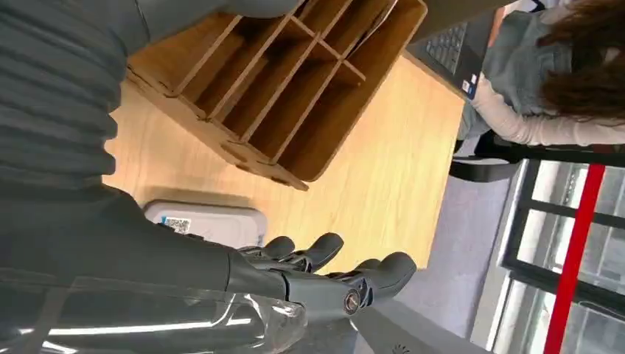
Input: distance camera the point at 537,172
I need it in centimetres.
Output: 259.2
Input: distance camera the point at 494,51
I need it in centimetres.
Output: 80.4
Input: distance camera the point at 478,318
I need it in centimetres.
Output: 255.6
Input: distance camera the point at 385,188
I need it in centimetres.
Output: 50.8
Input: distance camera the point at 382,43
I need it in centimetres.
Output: 28.5
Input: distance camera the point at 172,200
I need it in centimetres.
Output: 30.1
